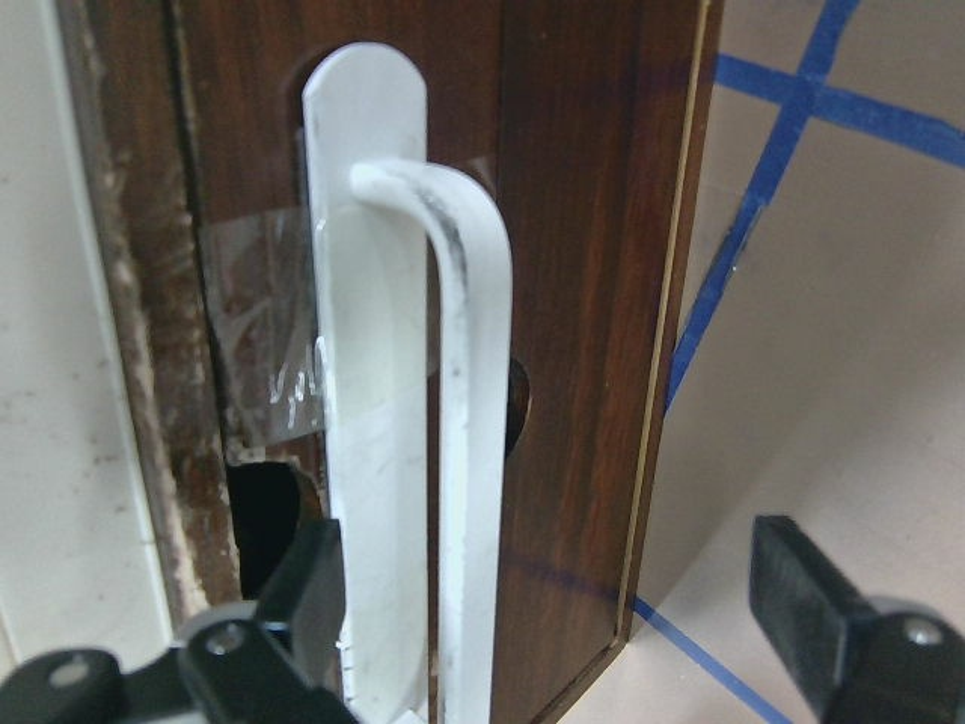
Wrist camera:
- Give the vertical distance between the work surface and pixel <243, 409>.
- 0.187 m.
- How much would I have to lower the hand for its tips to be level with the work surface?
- 0.140 m.
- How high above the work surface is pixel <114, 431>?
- 0.208 m.
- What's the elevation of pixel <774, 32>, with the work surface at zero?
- 0.000 m.
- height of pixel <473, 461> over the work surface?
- 0.159 m.
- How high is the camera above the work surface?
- 0.249 m.
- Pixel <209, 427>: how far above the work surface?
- 0.194 m.
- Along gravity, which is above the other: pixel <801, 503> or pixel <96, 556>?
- Pixel <96, 556>.
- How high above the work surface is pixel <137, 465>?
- 0.205 m.
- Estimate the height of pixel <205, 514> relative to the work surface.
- 0.197 m.
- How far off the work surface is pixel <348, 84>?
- 0.161 m.
